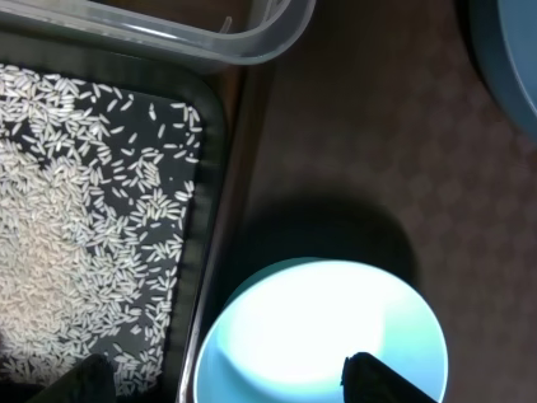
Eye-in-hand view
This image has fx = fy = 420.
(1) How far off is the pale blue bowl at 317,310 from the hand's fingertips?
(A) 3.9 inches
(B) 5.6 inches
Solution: B
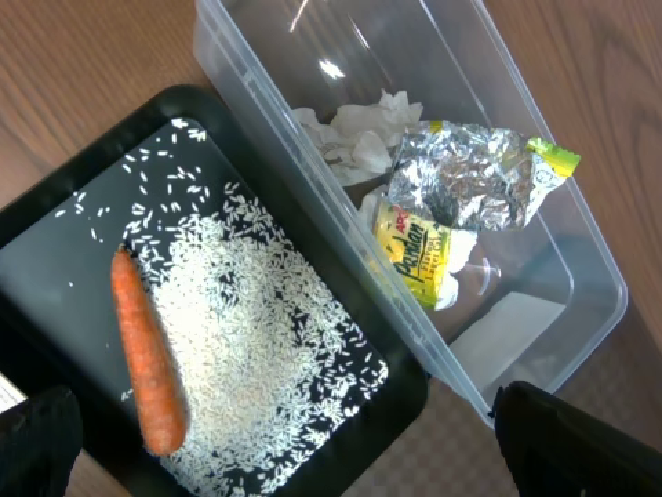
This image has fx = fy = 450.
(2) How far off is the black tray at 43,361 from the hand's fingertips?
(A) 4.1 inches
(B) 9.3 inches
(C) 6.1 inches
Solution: B
